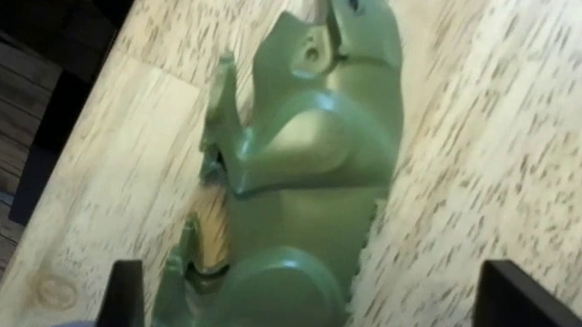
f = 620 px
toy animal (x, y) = column 301, row 224
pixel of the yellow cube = No yellow cube in this image
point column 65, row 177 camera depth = 21.2cm
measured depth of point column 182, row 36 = 21.2cm
